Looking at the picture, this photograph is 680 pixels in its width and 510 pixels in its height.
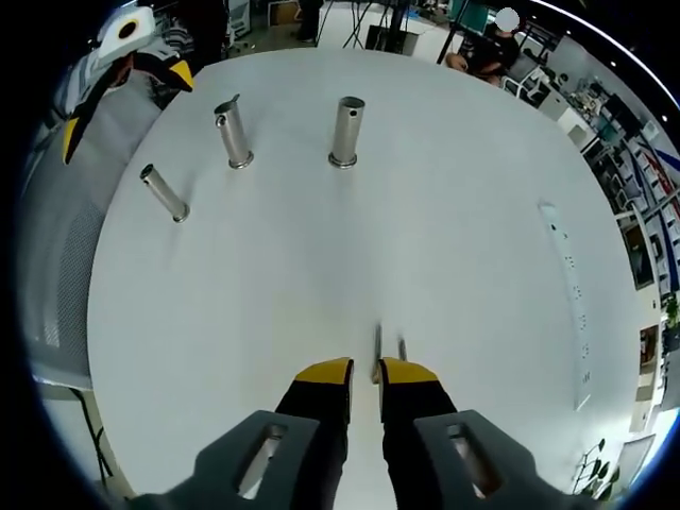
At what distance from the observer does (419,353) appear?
5.63 inches

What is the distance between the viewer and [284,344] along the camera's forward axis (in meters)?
0.134

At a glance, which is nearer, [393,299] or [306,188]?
[393,299]

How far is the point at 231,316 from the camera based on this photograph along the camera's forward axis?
13.5cm

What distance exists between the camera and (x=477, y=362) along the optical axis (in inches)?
5.68

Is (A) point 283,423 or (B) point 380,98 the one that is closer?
(A) point 283,423

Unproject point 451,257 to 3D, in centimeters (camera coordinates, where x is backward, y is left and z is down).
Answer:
(-17.3, -7.9, -0.2)

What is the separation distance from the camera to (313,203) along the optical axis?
174mm

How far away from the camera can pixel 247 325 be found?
0.135 metres

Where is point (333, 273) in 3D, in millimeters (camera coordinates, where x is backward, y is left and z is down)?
(-156, 15, 9)

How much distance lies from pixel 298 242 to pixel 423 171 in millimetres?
139

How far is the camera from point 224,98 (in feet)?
0.734

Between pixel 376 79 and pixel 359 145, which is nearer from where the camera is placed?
pixel 359 145

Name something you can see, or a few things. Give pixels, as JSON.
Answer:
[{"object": "person", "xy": [489, 54]}]

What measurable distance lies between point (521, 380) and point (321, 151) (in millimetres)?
287

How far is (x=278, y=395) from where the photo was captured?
0.121m

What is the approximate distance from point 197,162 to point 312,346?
0.214 metres

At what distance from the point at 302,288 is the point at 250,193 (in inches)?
3.70
